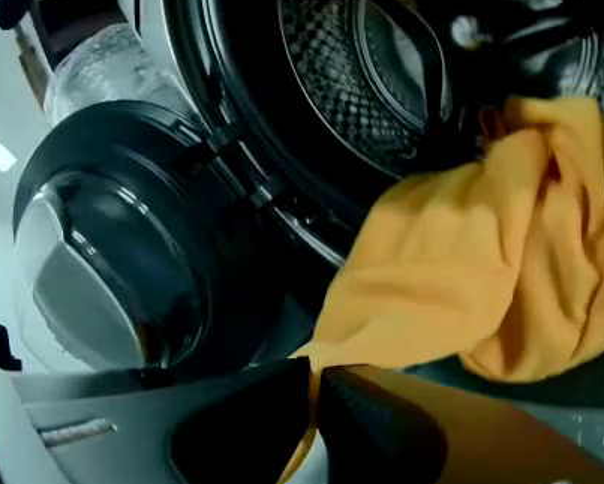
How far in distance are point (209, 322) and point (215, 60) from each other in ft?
1.04

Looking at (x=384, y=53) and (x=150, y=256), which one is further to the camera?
(x=384, y=53)

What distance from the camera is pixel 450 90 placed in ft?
1.30

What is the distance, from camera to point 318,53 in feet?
1.27

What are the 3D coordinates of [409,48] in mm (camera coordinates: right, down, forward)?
(228, -430, 379)

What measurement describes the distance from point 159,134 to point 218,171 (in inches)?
3.22

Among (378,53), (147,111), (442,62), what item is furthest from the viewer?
(378,53)

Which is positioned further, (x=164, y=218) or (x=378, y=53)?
(x=378, y=53)

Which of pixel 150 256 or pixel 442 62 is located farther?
pixel 442 62

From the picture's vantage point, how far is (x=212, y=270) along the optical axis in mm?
274

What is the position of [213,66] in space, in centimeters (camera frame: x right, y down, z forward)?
(-9.8, -19.0, 20.5)

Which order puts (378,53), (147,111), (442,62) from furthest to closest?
(378,53) → (442,62) → (147,111)

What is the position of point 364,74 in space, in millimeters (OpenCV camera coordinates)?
(147, -414, 471)

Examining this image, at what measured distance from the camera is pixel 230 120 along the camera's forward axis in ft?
0.81

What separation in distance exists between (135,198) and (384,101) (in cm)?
57.3

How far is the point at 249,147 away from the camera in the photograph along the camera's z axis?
262 mm

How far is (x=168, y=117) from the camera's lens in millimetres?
231

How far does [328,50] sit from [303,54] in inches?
3.22

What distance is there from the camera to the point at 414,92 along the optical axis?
0.45 metres

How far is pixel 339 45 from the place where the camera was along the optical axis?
40.9 cm

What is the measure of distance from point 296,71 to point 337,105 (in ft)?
0.73

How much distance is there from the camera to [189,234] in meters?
0.25

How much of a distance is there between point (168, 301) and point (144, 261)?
2.32 inches
